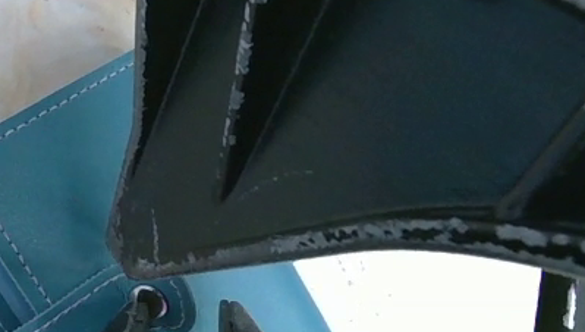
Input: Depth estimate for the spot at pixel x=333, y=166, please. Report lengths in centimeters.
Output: approx. 8.2cm
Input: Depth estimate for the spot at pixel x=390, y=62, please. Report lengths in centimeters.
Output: approx. 7.6cm
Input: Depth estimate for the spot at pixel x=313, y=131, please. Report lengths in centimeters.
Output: approx. 8.4cm
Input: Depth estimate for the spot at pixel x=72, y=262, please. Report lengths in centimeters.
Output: approx. 13.8cm
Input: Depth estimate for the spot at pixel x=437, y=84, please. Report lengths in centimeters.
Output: approx. 7.2cm
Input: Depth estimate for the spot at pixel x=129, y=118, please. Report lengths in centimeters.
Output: approx. 15.1cm
